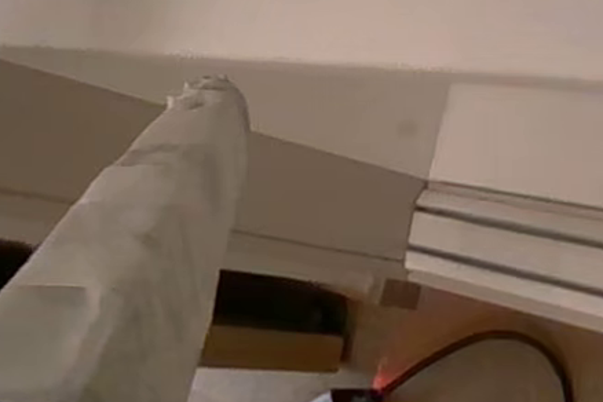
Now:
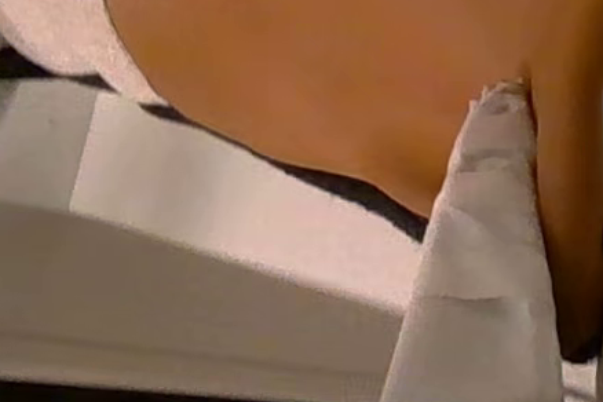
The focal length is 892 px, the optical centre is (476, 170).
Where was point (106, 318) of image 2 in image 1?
[5, 166]
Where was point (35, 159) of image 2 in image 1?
out of view
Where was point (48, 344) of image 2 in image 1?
out of view
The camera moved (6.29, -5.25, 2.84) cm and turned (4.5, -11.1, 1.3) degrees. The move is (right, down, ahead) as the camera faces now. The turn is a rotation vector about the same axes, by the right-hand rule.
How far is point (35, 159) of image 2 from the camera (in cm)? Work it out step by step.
In image 1: out of view, so can't triangulate
Depth ≈ 58.5 cm
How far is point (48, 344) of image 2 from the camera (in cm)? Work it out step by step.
In image 1: out of view, so can't triangulate
Depth ≈ 61.9 cm
